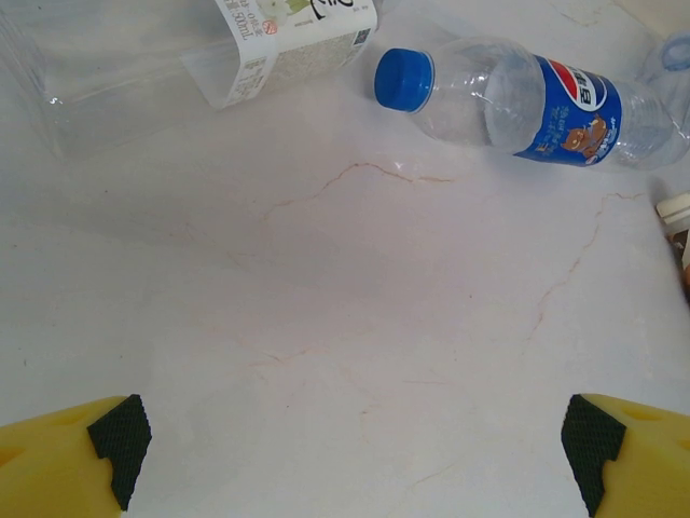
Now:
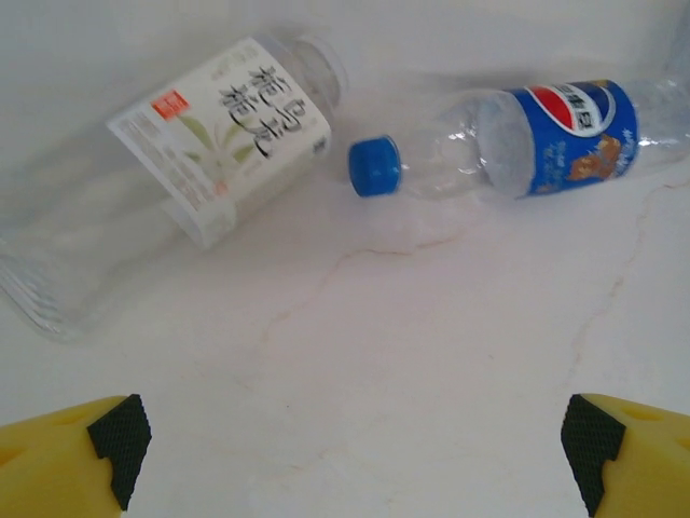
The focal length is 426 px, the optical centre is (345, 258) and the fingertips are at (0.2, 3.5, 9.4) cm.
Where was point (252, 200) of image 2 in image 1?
[290, 61]
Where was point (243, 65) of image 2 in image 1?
out of view
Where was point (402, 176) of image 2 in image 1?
[430, 95]
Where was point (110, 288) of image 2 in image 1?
[105, 118]
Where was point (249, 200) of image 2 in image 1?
[289, 58]
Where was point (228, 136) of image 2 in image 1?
out of view
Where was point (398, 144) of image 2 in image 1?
[434, 61]
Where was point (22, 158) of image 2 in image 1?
out of view
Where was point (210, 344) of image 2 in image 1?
[207, 210]
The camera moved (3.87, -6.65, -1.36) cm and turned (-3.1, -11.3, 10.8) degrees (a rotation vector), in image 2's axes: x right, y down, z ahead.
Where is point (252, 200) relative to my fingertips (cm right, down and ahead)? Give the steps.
Same point in image 1: (290, 61)
Lens distortion: small
Corrected for the turn = (290, 61) rotated by (3.1, 11.3, -10.8) degrees = (335, 42)
Shift in y = 42 - 200 = -158 px
Pixels from centre = 42 - 258 = -216 px
Depth = (focal length * move down - pixels from centre * move ahead) / shift = (426 * (-6.65) - (-216) * (-1.36)) / (-158) = (-2832.9 - 293.76) / (-158) = -3126.66 / (-158) = 19.8 cm
Right of the camera = (x - centre x) * depth / focal length = (252 - 345) * 19.8 / 426 = -4.3 cm
Down from the camera = (y - centre y) * depth / focal length = (200 - 258) * 19.8 / 426 = -2.7 cm
From the fingertips = (right, down, depth) - fingertips = (-4.3, -2.7, 19.8) - (0.2, 3.5, 9.4) = (-4.5, -6.2, 10.4) cm
Between the fingers? no
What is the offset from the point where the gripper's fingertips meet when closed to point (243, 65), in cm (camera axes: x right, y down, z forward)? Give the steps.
Same point in image 1: out of view, so can't triangulate
Depth: about 19.5 cm
Right of the camera = (x - centre x) * depth / focal length = (243 - 345) * 19.5 / 426 = -4.7 cm
Down from the camera = (y - centre y) * depth / focal length = (65 - 258) * 19.5 / 426 = -8.8 cm
From the fingertips = (right, down, depth) - fingertips = (-4.7, -8.8, 19.5) - (0.2, 3.5, 9.4) = (-4.9, -12.3, 10.1) cm
Between the fingers? no
